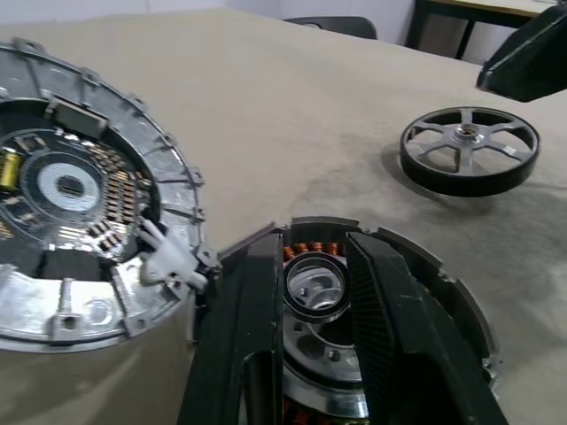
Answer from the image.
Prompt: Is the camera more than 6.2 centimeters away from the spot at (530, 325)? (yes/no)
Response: yes

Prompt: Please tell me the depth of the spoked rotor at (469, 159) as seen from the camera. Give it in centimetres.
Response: ~20.8 centimeters

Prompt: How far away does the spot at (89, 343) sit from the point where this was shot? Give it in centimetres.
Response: ~8.0 centimeters

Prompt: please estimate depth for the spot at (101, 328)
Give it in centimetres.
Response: ~8.4 centimeters

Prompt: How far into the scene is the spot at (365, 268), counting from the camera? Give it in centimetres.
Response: ~7.9 centimeters

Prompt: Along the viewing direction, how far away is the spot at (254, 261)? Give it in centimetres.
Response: ~8.3 centimeters

